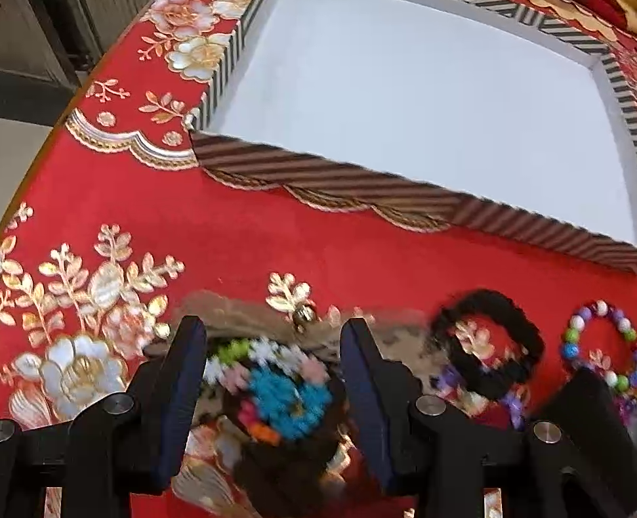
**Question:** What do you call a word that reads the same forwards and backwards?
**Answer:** A palindrome

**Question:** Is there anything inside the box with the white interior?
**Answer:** The part of the box that can be seen is empty.

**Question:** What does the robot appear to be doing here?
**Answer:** Picking up hair accessories

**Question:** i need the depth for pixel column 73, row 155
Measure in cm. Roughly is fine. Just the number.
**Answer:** 22

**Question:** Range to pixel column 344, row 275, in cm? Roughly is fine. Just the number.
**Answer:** 22

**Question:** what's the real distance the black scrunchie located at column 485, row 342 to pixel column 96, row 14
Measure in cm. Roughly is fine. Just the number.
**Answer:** 124

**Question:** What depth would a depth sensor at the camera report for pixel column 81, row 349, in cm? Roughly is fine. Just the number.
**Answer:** 19

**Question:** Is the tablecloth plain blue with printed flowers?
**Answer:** No, the tablecloth is red.

